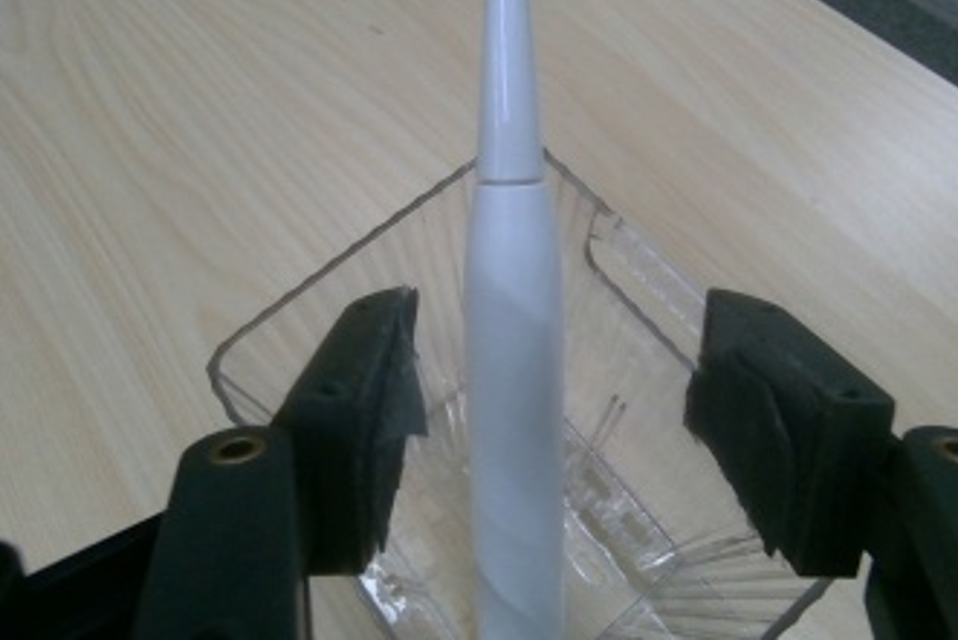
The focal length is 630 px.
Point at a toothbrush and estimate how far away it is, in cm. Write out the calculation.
Location: (516, 314)
Edges: (467, 292), (560, 292)
Span in pixels = 560 - 467 = 93 px
Actual span ~ 2.1 cm
Depth = focal length * actual span / span in pixels = 630 * 2.1 / 93 = 14.2 cm
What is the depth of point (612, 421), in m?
0.204
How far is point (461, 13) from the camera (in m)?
0.344
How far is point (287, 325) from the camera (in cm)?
14.4
